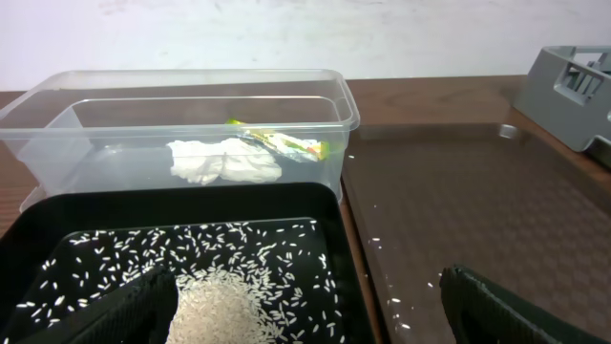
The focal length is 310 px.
Tell me the sideways offset of the brown plastic serving tray at (x=470, y=197) relative to the end effector. Answer in centimeters. Round it. Write numbers in words.
right by nineteen centimetres
Forward distance along the approach axis, fingertips to the brown plastic serving tray at (x=470, y=197) (centimeters)? Round it. Write numbers in words.
twenty-four centimetres
